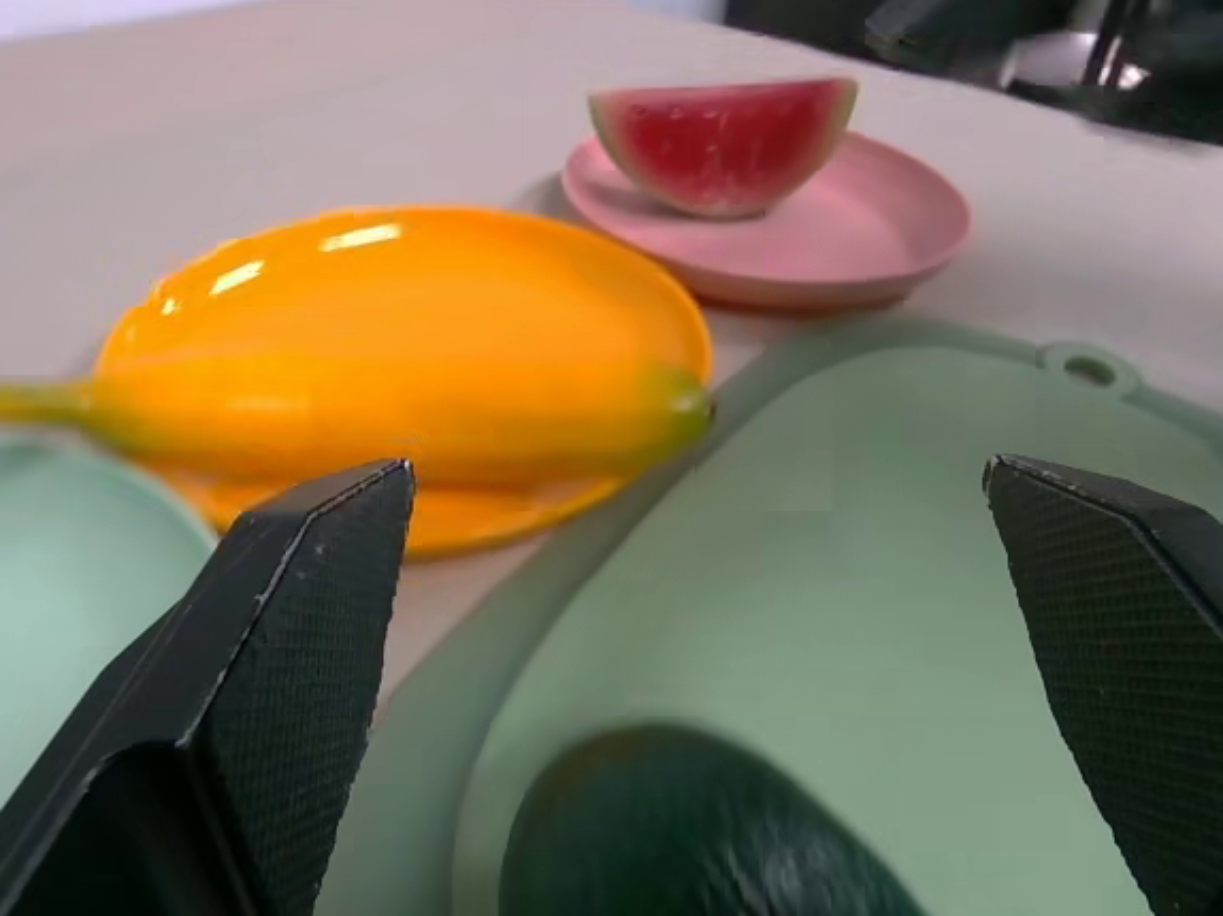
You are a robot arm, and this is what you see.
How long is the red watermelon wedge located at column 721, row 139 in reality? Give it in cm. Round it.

11 cm, roughly.

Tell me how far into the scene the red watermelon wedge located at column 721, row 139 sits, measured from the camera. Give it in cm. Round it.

The camera is 38 cm from the red watermelon wedge located at column 721, row 139.

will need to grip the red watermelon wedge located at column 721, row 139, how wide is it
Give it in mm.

Just about 59 mm.

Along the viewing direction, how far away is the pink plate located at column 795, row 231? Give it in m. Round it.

0.40 m or so.

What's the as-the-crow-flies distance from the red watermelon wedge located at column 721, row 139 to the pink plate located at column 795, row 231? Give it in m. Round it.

That's roughly 0.06 m.

